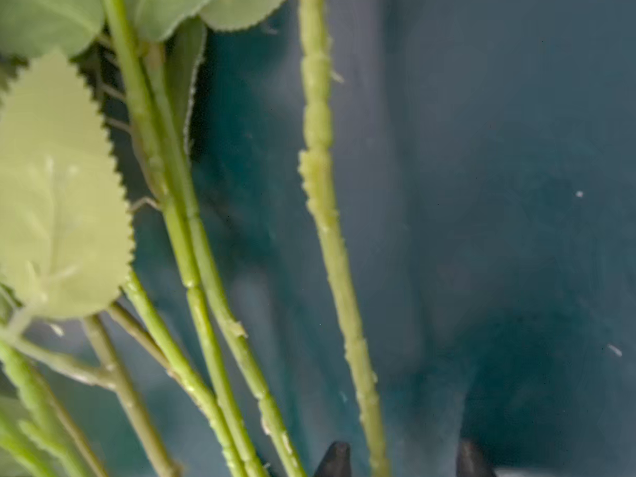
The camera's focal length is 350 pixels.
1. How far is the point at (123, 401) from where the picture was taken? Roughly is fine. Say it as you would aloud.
Seven inches.
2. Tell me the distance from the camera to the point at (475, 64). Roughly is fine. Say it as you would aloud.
Three inches.
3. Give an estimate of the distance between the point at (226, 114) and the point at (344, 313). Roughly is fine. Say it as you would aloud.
Three inches.
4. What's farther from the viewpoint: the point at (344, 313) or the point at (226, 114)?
The point at (226, 114).
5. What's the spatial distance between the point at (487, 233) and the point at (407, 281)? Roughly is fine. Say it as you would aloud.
One inch.
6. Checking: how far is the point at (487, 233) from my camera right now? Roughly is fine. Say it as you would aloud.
Three inches.
